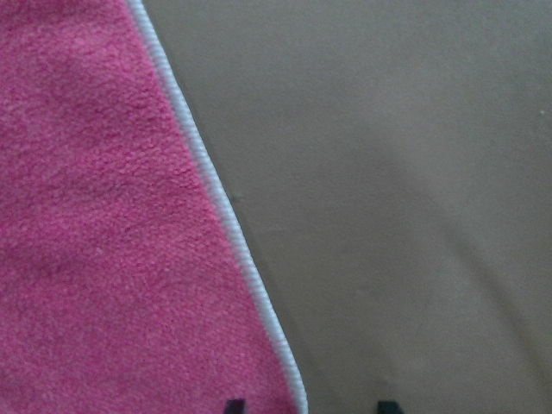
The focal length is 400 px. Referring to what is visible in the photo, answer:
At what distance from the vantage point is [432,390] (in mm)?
158

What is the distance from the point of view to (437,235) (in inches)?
6.19

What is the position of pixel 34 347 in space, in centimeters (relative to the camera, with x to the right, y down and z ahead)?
(-9.7, 5.7, 15.9)

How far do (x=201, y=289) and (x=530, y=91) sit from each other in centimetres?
15.1

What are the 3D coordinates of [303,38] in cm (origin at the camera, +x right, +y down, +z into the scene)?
(1.0, -6.6, 15.7)

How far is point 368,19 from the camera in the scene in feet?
0.514

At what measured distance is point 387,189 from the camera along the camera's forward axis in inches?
6.20

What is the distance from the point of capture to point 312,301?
158 mm

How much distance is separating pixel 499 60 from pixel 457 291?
92 mm

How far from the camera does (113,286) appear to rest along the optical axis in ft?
0.518

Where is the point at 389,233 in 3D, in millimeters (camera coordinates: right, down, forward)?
(44, 11, 158)

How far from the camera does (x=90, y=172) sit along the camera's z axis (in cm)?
15.7

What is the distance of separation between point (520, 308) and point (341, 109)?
10.6cm

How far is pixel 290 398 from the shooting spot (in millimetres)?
156

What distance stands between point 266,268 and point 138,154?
0.222ft

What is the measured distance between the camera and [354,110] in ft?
0.516

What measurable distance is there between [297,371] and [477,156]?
0.109 m
